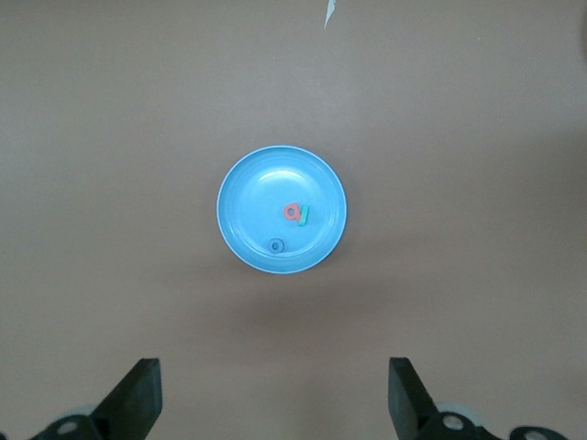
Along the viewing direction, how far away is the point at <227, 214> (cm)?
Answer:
The camera is 60.1 cm from the point at <227, 214>.
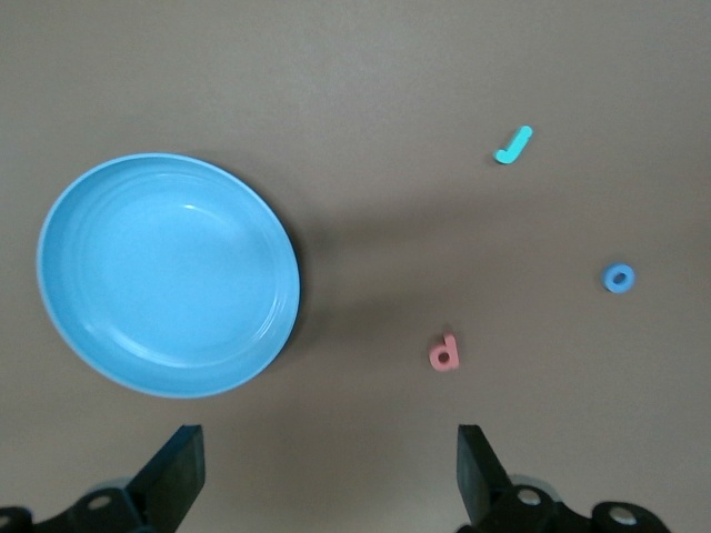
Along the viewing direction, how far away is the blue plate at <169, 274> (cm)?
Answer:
The camera is 34.8 cm from the blue plate at <169, 274>.
